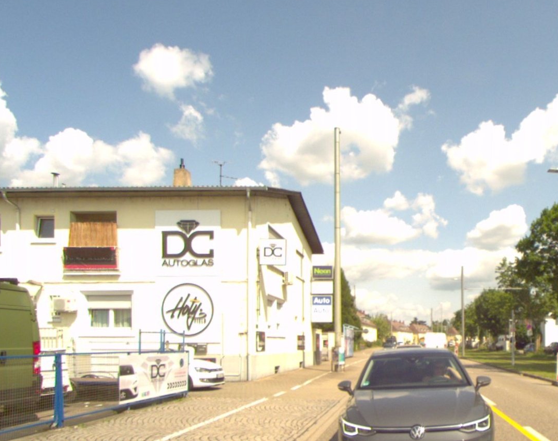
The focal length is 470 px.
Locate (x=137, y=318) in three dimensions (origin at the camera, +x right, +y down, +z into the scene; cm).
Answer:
(-513, 380, 1962)

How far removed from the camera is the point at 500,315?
70.6m

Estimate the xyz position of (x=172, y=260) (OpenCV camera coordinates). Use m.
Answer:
(-3.77, 1.62, 19.72)

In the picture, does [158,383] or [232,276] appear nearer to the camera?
[158,383]

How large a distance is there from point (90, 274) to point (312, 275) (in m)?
12.6

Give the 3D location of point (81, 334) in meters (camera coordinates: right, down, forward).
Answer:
(-7.28, 4.48, 20.11)

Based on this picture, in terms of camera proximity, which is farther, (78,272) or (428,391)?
(78,272)

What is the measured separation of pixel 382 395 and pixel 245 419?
14.6ft

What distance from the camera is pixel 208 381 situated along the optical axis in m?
14.7

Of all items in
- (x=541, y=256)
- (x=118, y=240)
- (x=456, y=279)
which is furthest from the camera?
(x=456, y=279)

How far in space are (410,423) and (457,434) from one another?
52 cm

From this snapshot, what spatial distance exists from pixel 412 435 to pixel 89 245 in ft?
59.6

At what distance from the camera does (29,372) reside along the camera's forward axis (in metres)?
9.51

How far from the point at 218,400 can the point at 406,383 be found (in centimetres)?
730

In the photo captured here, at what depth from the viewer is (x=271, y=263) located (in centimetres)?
1893

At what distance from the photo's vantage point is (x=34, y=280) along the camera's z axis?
68.9 ft

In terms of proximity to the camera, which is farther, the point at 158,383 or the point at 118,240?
the point at 118,240

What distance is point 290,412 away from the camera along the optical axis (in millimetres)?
10567

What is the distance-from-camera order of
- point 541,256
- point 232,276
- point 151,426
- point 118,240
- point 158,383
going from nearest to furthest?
1. point 151,426
2. point 158,383
3. point 232,276
4. point 118,240
5. point 541,256

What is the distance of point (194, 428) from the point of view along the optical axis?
9026 millimetres

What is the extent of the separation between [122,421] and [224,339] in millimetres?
8636

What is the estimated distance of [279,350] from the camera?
69.8 ft

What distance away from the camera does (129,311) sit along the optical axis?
20035 millimetres
